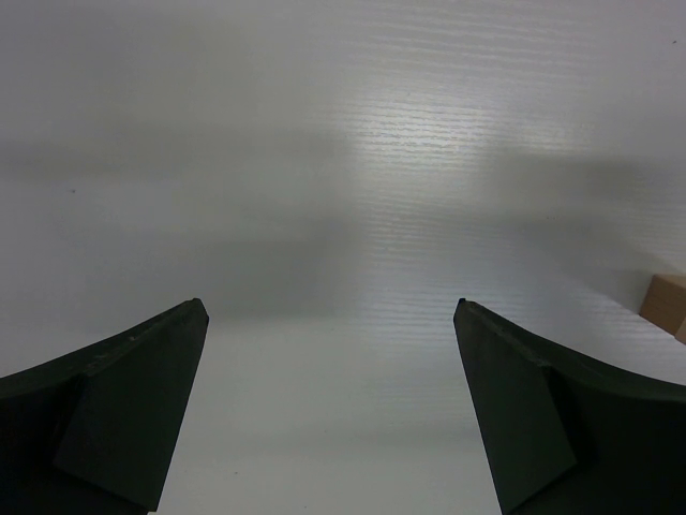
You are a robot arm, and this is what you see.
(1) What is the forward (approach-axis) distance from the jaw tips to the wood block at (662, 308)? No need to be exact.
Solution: 6 cm.
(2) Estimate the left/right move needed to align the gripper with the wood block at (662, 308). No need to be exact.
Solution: Right 20 cm.
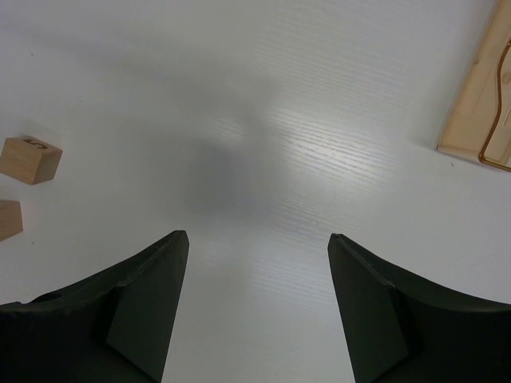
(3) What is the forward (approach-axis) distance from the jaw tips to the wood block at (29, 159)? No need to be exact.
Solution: 11 cm.
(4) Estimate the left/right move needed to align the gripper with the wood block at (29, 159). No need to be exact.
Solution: Left 18 cm.
